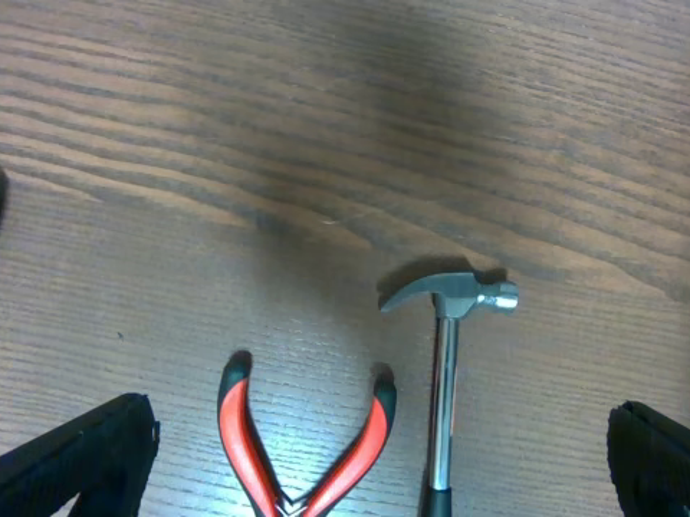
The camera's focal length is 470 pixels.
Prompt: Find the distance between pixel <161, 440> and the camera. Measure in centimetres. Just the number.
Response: 22.5

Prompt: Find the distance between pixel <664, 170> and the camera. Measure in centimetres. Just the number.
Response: 24.4

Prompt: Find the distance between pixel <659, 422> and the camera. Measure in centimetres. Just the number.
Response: 7.7

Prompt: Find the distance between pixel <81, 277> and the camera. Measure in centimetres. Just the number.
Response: 23.3

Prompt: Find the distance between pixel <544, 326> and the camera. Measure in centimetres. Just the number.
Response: 23.4

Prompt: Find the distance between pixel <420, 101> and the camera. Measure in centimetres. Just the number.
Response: 24.6

